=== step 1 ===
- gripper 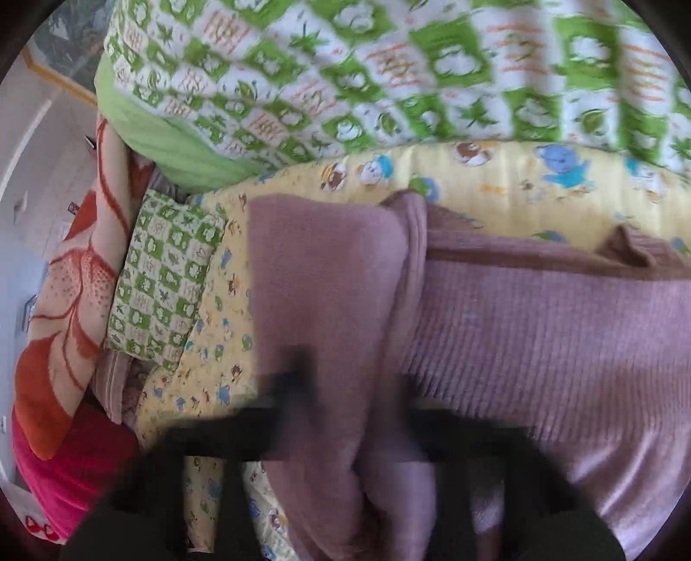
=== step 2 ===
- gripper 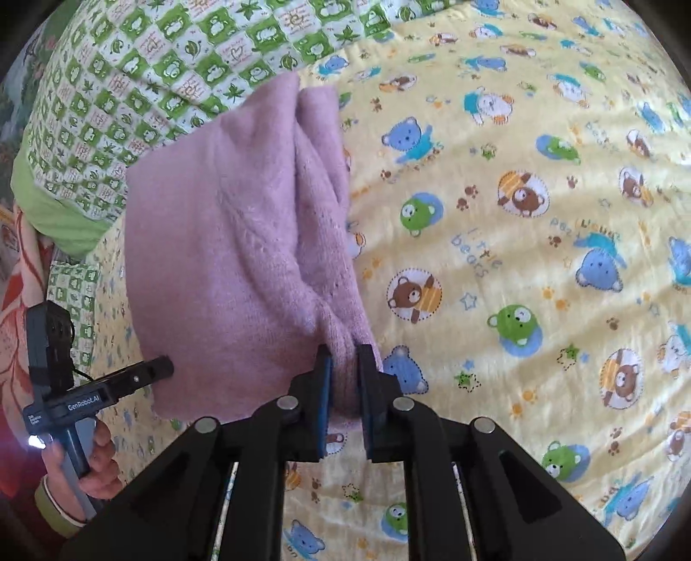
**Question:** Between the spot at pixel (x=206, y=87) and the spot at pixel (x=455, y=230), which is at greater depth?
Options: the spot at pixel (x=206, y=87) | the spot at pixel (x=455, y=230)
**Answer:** the spot at pixel (x=206, y=87)

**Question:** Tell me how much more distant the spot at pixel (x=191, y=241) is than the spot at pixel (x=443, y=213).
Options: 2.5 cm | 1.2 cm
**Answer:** 2.5 cm

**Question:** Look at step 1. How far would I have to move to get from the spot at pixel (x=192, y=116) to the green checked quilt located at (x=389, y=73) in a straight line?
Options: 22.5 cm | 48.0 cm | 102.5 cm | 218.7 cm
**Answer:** 22.5 cm

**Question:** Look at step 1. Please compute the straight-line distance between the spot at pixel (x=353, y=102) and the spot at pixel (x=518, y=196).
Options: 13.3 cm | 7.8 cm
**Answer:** 13.3 cm

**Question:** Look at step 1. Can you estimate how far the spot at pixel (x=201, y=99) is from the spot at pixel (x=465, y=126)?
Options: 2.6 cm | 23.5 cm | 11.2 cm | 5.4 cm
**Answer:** 23.5 cm

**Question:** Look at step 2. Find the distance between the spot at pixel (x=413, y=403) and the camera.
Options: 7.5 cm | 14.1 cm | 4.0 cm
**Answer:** 7.5 cm

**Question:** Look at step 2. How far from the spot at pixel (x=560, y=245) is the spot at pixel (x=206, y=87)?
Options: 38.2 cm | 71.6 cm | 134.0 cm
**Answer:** 38.2 cm

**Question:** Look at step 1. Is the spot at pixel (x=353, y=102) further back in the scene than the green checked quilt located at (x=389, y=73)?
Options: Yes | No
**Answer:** Yes

